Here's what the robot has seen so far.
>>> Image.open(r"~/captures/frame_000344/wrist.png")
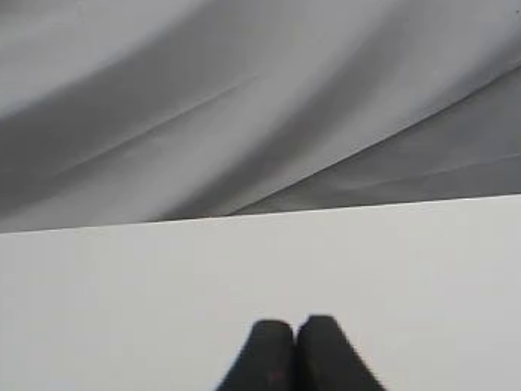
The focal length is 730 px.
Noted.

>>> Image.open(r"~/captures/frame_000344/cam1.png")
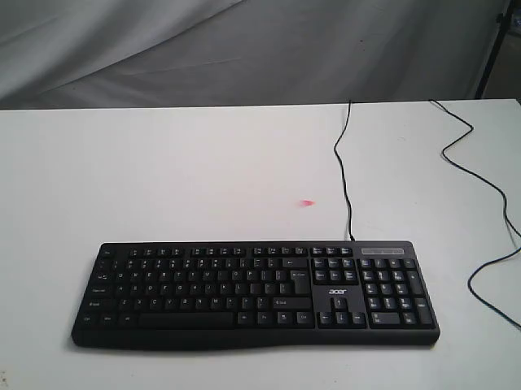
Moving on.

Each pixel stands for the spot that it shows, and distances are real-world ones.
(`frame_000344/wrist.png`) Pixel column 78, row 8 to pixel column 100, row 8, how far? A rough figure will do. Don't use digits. Three centimetres
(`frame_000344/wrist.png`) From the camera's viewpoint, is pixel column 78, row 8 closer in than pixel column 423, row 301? No
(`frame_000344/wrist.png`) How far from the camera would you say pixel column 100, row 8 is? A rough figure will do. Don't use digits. One hundred nine centimetres
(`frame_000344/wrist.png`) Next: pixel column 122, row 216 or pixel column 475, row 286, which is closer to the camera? Pixel column 475, row 286
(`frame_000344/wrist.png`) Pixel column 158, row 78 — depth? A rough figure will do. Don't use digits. One hundred thirteen centimetres
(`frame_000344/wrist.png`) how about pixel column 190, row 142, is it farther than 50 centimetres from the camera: Yes
